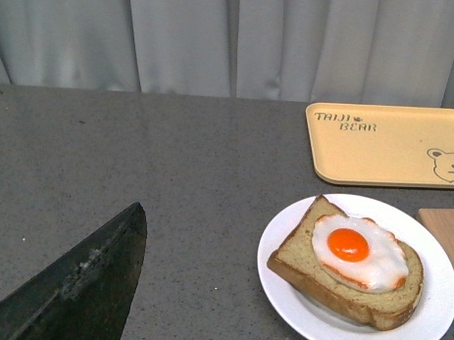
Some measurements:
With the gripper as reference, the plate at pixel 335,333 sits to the right.
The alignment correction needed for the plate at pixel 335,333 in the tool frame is 47 millimetres to the right and 240 millimetres down.
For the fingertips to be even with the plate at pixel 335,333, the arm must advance 133 millimetres.
